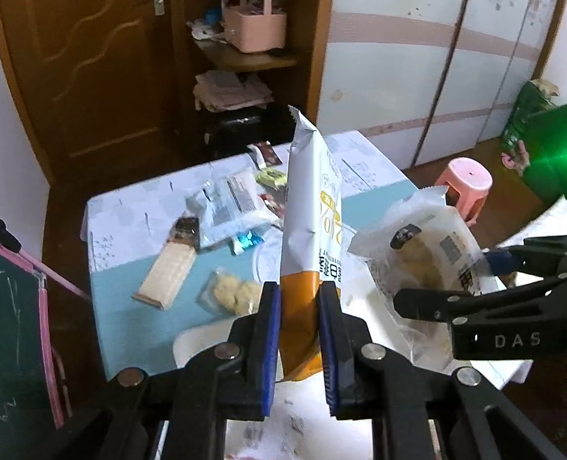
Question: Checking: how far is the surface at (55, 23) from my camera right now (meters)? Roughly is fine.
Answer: 0.84 meters

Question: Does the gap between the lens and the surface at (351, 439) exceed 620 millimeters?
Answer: nope

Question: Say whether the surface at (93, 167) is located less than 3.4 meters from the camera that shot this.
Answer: yep

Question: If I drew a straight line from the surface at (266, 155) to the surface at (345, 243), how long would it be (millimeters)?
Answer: 262 millimeters

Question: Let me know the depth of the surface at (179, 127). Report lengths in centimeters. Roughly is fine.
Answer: 158 centimeters

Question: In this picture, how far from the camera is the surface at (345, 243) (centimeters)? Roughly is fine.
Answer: 52 centimeters

